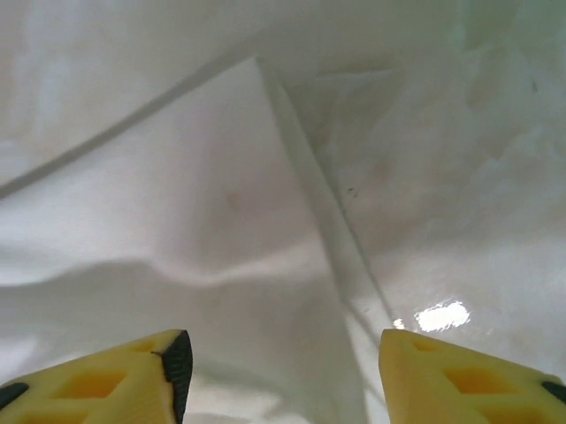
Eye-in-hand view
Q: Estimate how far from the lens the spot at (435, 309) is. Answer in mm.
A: 122 mm
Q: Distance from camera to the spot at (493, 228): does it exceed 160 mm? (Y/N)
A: N
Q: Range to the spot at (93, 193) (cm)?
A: 13 cm
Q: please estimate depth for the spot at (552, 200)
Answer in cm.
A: 11 cm
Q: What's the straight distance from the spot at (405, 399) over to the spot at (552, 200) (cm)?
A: 8 cm
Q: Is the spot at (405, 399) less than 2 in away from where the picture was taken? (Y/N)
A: N
